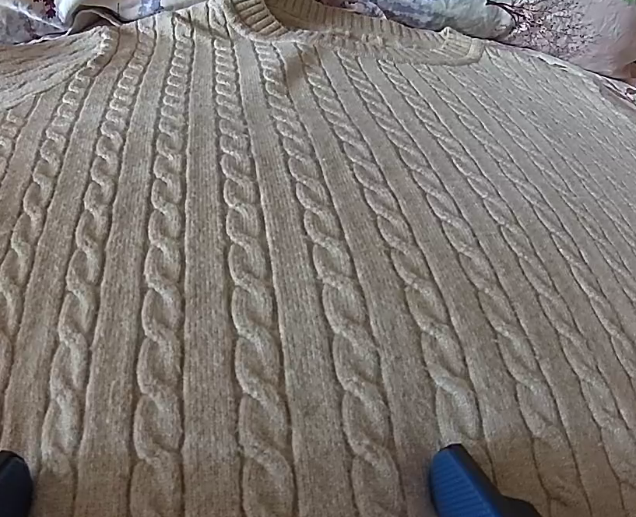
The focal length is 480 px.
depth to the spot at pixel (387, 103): 11 in
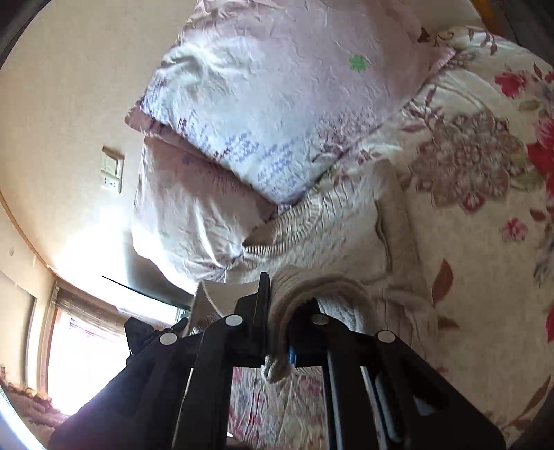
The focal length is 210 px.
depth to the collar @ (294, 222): 16 in
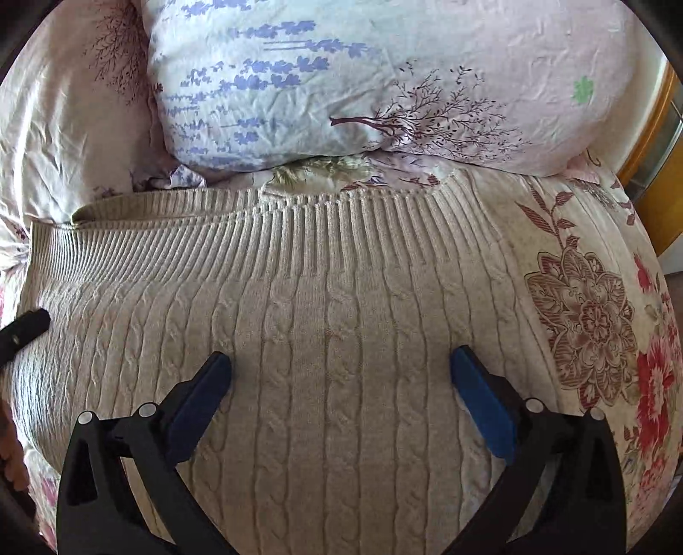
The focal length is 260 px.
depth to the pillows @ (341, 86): 5 in
